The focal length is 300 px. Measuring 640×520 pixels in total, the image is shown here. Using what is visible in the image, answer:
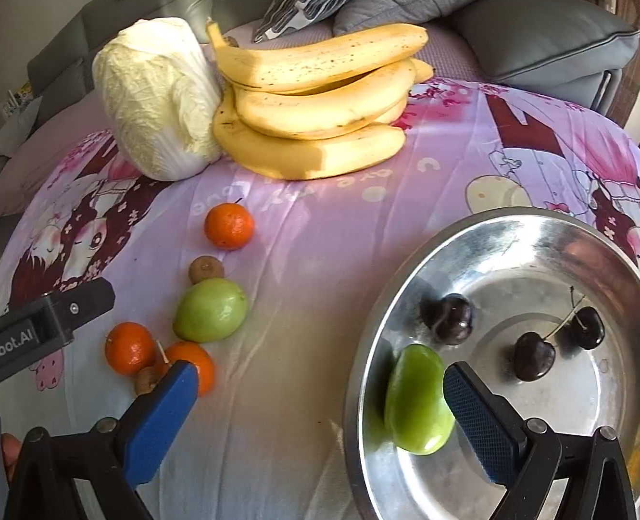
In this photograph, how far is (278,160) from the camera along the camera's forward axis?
0.236m

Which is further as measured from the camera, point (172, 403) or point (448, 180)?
point (448, 180)

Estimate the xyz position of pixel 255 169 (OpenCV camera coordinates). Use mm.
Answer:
(-56, -79, 245)

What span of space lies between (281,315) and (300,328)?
0.63 inches

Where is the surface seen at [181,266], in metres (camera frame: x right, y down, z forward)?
(-0.110, 0.004, 0.219)

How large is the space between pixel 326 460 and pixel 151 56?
290 millimetres

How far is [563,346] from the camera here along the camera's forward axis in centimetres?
13.9

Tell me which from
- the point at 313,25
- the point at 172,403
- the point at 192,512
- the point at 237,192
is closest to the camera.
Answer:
the point at 172,403

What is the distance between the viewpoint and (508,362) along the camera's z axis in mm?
145

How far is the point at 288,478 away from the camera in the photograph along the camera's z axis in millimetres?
131

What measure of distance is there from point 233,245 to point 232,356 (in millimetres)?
80

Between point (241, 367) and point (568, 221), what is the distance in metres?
0.238

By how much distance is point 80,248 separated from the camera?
0.267 m

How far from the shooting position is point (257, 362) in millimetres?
172

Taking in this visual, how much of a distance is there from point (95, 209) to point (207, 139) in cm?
19.0

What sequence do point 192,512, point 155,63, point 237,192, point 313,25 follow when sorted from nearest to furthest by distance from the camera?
point 192,512 → point 155,63 → point 237,192 → point 313,25

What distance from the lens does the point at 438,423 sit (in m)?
0.112

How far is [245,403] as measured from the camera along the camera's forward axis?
0.521 feet

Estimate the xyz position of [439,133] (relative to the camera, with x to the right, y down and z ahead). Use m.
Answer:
(0.116, -0.125, 0.253)

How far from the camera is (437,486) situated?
0.117 m

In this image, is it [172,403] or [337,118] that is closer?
[172,403]

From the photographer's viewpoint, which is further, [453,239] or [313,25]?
[313,25]

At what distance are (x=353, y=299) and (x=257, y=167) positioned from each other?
0.142 metres
